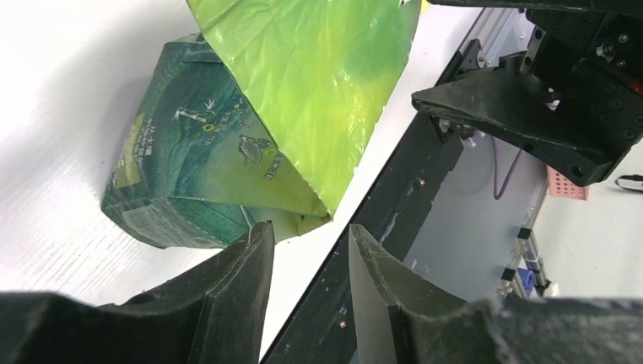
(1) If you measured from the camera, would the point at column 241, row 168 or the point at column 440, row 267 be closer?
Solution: The point at column 241, row 168
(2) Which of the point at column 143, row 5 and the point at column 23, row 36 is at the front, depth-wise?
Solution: The point at column 23, row 36
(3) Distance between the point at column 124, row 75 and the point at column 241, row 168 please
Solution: About 16.5 cm
